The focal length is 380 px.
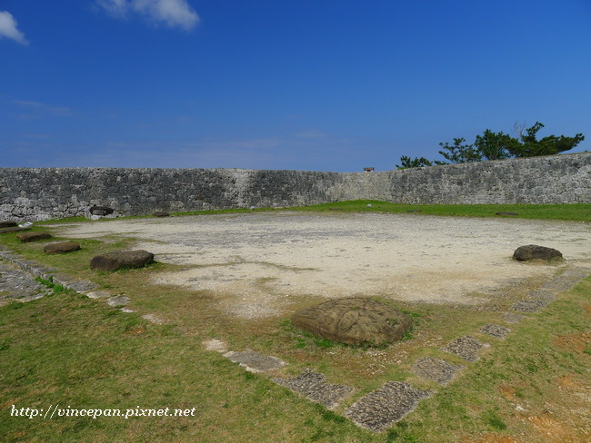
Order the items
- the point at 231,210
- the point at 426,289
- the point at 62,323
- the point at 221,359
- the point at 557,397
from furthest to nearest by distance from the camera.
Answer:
1. the point at 231,210
2. the point at 426,289
3. the point at 62,323
4. the point at 221,359
5. the point at 557,397

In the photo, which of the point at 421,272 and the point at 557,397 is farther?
the point at 421,272

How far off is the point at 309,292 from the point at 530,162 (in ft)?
58.3

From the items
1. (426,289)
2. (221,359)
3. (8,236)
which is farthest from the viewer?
(8,236)

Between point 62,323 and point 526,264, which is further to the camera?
point 526,264

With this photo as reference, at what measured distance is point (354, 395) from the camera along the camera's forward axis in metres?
2.14

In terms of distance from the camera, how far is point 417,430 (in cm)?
184

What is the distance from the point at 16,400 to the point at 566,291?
4.80 m

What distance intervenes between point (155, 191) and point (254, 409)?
17.6 m

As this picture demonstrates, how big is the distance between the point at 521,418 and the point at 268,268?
3834mm

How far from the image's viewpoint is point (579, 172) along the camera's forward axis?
1631 centimetres

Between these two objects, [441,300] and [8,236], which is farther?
[8,236]

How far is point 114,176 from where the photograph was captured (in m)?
17.2

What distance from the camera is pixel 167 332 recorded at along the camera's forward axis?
3117 millimetres

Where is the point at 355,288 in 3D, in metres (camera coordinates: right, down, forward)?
(0.67, 0.75, 4.31)

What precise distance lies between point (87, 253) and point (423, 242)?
20.8 ft

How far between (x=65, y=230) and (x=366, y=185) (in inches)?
709

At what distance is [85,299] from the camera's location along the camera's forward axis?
415cm

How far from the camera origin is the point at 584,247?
677cm

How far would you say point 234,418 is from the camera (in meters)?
1.98

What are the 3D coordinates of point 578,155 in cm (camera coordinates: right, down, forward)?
(1200, -279, 1631)

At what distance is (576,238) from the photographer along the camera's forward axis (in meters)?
7.93

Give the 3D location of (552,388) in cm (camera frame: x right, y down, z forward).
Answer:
(149, 98, 224)
